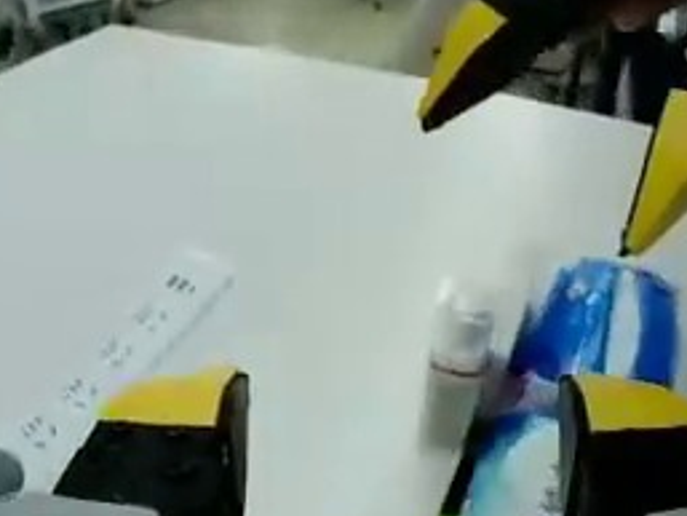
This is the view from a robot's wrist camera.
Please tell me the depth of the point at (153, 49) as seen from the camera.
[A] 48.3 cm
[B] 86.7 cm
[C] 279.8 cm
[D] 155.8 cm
B
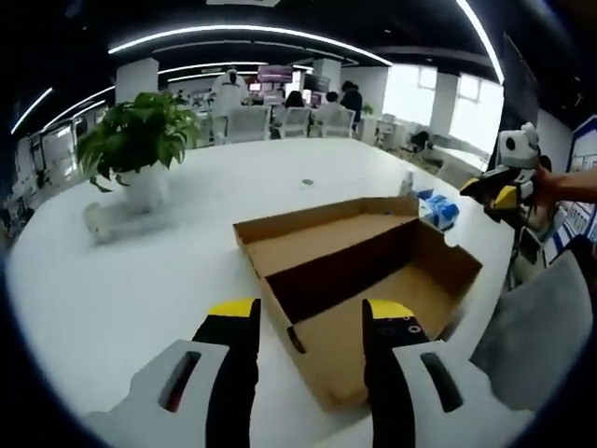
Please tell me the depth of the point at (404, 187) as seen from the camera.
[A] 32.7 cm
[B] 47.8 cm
B
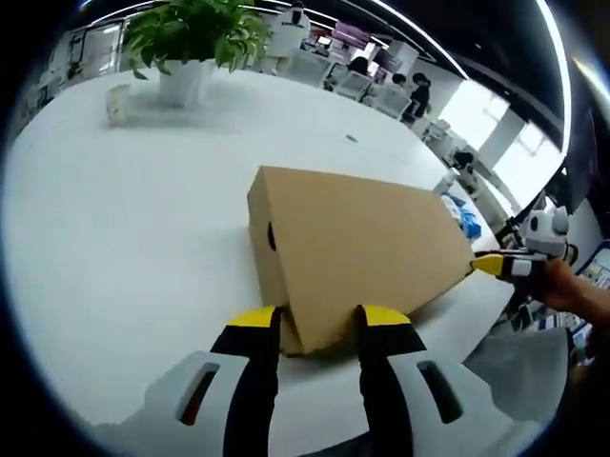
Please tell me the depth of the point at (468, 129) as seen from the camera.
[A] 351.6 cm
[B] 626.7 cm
A
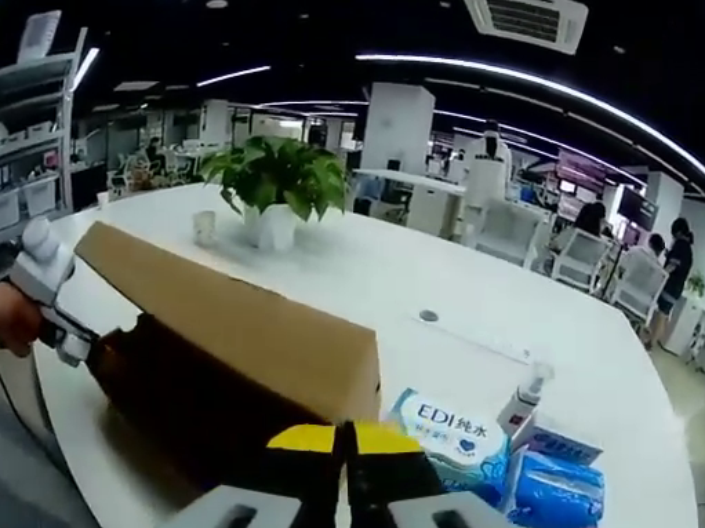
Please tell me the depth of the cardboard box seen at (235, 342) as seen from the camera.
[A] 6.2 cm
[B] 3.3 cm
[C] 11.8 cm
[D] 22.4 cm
C
